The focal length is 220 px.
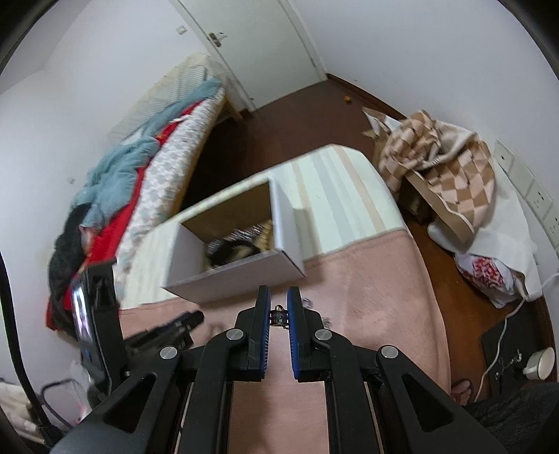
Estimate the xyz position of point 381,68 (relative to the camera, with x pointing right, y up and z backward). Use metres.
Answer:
(0.561, 0.915, -0.795)

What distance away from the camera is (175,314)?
1.047 ft

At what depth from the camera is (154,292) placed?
37.5 cm

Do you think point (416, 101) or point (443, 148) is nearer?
point (443, 148)

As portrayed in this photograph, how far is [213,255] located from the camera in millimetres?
308

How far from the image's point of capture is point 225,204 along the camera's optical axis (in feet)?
1.018

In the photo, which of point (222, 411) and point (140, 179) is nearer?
point (222, 411)

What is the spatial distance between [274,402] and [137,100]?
2704 mm

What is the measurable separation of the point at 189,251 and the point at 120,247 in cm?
36.2

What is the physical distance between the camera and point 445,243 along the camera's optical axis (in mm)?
519

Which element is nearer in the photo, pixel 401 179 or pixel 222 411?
pixel 222 411

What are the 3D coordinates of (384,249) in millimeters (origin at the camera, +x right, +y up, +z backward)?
(124, -14, -229)

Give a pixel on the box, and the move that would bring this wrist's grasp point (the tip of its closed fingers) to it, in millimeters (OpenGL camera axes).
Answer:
(237, 279), offset (-48, -13, -117)

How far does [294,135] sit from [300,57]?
3.821 ft

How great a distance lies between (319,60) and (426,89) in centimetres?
164.9

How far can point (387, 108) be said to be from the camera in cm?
102.8

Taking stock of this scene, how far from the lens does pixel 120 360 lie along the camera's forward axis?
0.109m

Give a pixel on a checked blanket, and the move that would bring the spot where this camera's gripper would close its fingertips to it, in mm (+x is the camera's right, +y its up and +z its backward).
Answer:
(437, 165), offset (485, 258, -370)

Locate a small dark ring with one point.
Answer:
[278, 315]

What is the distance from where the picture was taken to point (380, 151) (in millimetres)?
670
